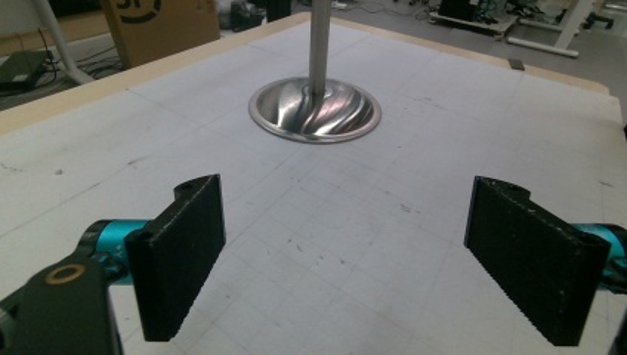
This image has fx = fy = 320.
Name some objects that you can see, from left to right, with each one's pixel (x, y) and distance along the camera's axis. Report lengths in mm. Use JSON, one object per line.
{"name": "black electronic device", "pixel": [21, 71], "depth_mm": 1679}
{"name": "silver metal stand", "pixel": [64, 55], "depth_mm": 1563}
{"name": "brown cardboard box", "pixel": [144, 31], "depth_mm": 1566}
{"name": "silver metal stand", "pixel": [317, 108], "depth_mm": 350}
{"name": "silver metal stand", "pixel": [581, 15], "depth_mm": 2396}

